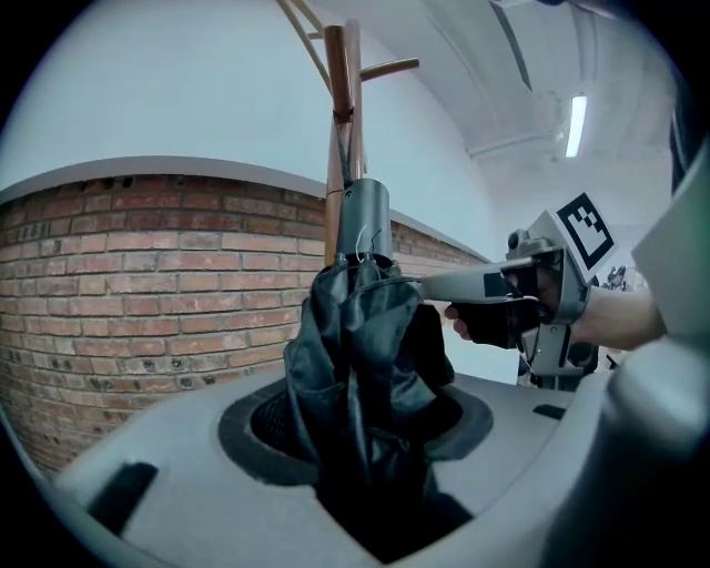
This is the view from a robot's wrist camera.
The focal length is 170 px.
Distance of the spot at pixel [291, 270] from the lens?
The distance from the camera to the spot at pixel [291, 270] is 0.525 meters.
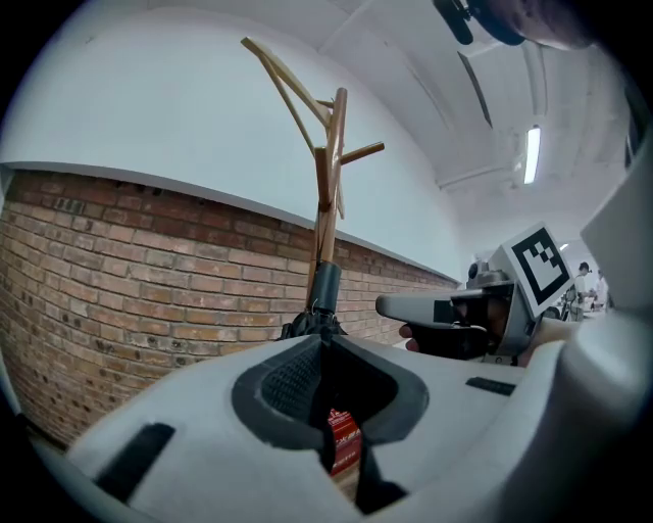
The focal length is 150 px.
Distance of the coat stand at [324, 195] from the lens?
The distance from the camera to the coat stand at [324, 195] is 0.206 meters.
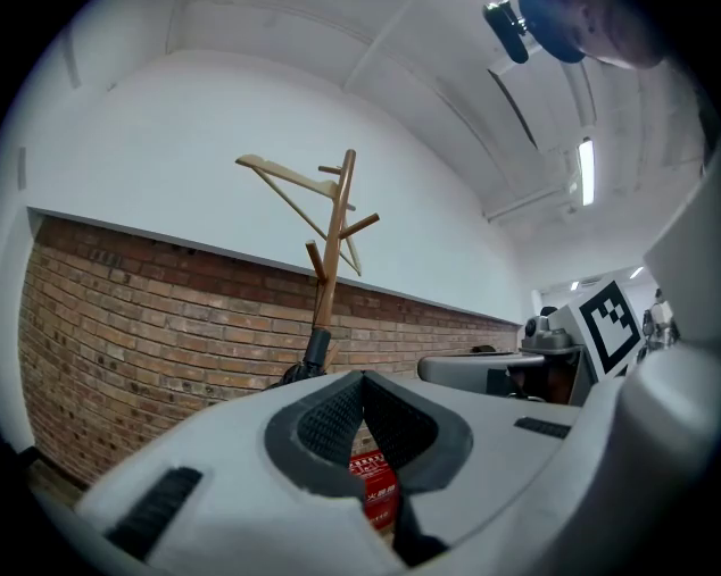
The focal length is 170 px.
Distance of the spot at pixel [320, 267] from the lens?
The distance from the camera to the spot at pixel [320, 267] is 0.294 meters.
